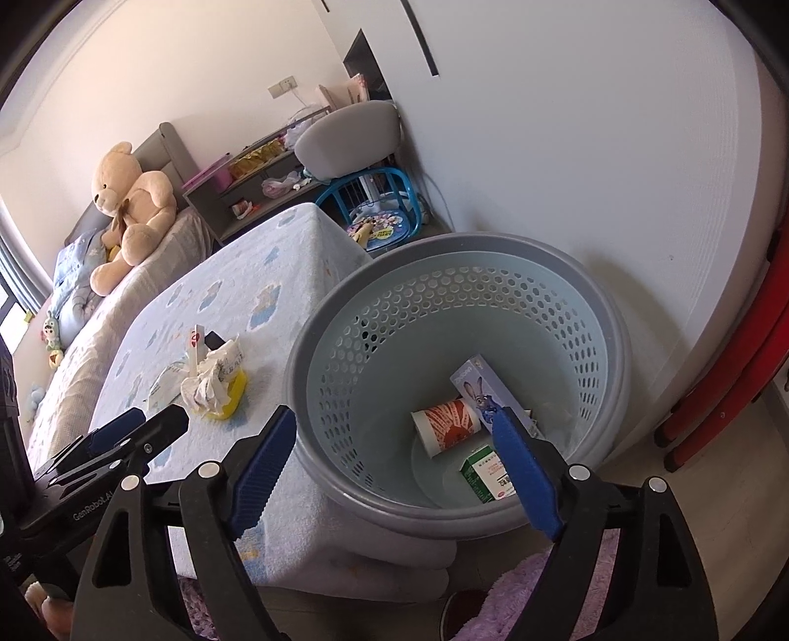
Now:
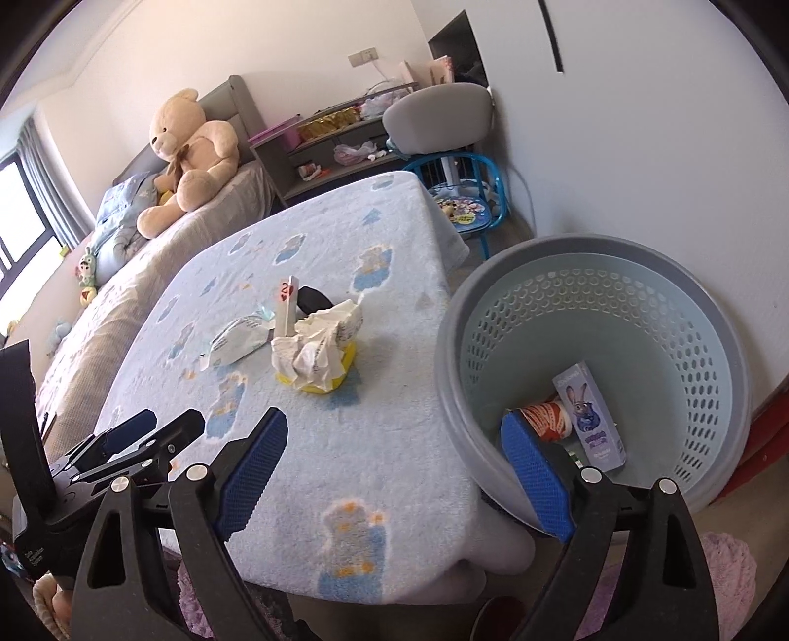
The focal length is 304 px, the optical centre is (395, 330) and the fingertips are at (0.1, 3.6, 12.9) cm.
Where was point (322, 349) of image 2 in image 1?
[209, 383]
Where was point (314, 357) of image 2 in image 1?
[205, 390]
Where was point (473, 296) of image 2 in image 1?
[323, 318]
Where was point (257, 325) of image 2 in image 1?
[180, 369]
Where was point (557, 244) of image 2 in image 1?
[412, 251]
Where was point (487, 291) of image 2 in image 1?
[340, 310]
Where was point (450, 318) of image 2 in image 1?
[297, 343]
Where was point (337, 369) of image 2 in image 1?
[224, 398]
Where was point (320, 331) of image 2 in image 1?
[209, 368]
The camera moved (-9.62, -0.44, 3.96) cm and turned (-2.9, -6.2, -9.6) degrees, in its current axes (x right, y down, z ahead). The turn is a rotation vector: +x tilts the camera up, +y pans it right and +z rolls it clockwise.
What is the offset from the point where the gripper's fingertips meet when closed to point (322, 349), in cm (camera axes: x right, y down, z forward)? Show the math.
Match in image 1: (209, 383)
Lens distortion: too large to triangulate
Depth by eye: about 21.9 cm
Right of the camera = (x - centre x) * depth / focal length = (322 - 395) * 21.9 / 304 = -5.3 cm
Down from the camera = (y - centre y) * depth / focal length = (349 - 330) * 21.9 / 304 = 1.4 cm
From the fingertips = (right, down, depth) - fingertips = (-5.3, 1.4, 21.9) - (0.1, 3.6, 12.9) = (-5.4, -2.2, 9.0) cm
Is that point where the fingertips would close? no
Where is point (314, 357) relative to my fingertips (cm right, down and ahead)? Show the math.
Match in image 1: (205, 390)
Lens distortion: too large to triangulate
Depth by eye: about 22.0 cm
Right of the camera = (x - centre x) * depth / focal length = (314 - 395) * 22.0 / 304 = -5.9 cm
Down from the camera = (y - centre y) * depth / focal length = (357 - 330) * 22.0 / 304 = 2.0 cm
From the fingertips = (right, down, depth) - fingertips = (-5.9, 2.0, 22.0) - (0.1, 3.6, 12.9) = (-6.0, -1.6, 9.1) cm
Is that point where the fingertips would close? no
